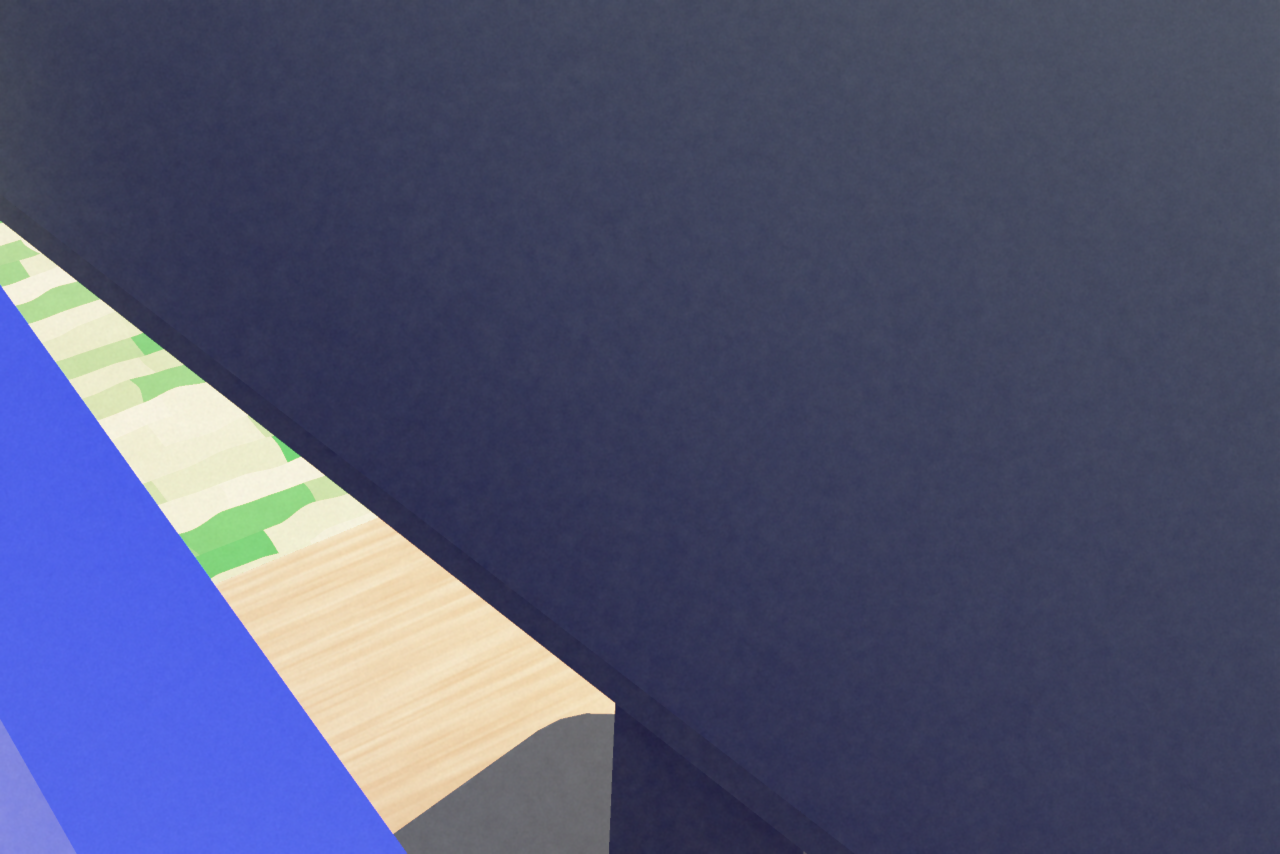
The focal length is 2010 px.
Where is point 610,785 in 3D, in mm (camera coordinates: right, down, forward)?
(-8, 102, 575)

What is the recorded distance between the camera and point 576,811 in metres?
0.568

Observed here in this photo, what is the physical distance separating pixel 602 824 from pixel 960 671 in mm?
251

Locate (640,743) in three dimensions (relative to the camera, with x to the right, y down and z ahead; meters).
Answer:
(0.000, 0.069, 0.440)

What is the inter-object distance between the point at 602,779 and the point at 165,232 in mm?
206

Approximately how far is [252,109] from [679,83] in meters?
0.133

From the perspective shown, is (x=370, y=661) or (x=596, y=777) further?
(x=370, y=661)

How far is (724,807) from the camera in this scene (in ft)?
1.400

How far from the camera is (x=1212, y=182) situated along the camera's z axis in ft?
0.826

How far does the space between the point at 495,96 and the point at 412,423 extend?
9.7cm

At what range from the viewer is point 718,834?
0.434 meters

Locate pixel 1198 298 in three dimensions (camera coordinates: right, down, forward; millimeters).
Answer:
(73, -17, 262)

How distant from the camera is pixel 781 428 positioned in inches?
13.28

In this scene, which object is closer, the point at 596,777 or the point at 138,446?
the point at 596,777

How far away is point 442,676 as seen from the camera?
61.8 cm

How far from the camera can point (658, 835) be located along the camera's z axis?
45.3cm

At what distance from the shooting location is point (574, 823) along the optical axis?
564 mm

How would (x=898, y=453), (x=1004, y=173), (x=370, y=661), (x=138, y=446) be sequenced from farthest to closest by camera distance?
(x=138, y=446), (x=370, y=661), (x=898, y=453), (x=1004, y=173)

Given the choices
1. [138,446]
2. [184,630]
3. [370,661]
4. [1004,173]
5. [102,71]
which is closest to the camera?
[184,630]

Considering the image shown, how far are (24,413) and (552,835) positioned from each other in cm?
39.8

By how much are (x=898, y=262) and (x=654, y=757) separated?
17.3 centimetres

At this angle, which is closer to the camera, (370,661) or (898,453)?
(898,453)

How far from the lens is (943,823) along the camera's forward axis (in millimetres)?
355
